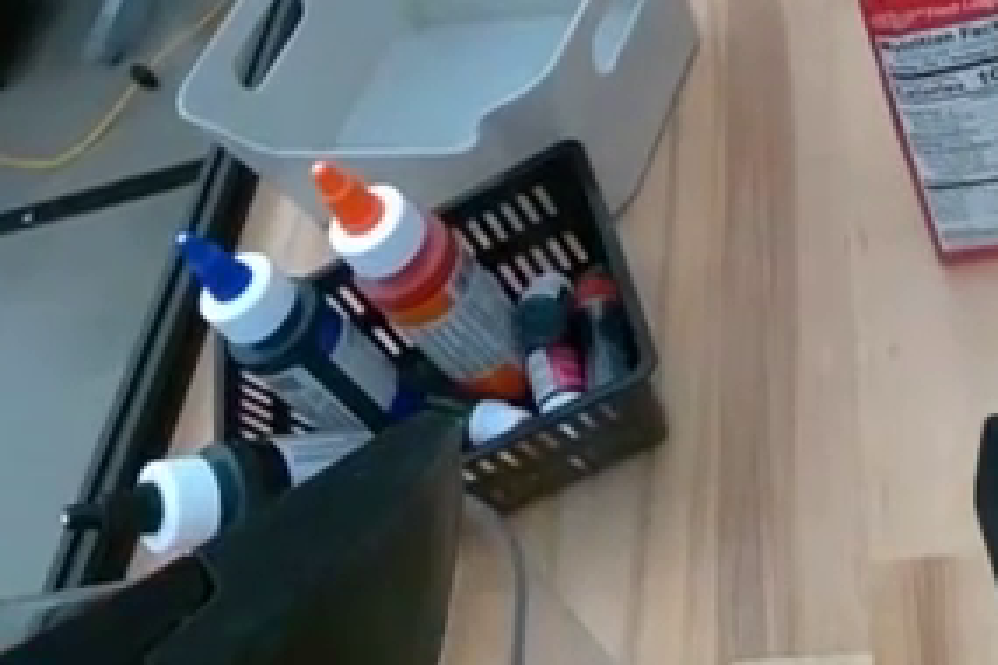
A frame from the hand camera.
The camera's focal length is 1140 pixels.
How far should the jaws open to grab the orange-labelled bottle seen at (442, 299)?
3.4 centimetres

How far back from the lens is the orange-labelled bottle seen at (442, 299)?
36.8 centimetres

